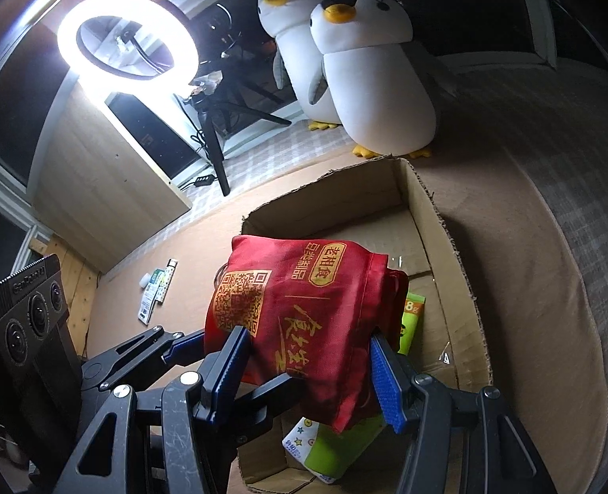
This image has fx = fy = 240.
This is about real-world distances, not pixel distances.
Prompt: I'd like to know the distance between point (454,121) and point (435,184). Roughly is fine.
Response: 13 cm

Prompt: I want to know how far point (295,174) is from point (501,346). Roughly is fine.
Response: 33 cm

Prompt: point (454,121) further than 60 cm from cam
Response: No

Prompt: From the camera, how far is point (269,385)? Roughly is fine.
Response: 9 cm

